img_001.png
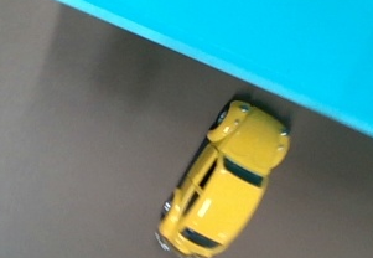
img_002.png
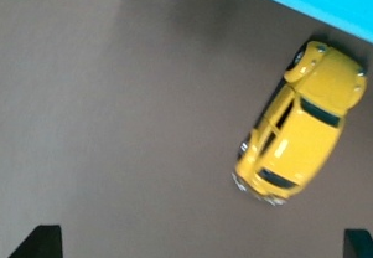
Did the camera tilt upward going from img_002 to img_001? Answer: yes
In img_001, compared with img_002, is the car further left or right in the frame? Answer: left
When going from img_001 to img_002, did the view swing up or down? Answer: down
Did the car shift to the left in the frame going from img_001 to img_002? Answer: no
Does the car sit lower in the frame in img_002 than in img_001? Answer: no
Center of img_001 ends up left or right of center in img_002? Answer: right
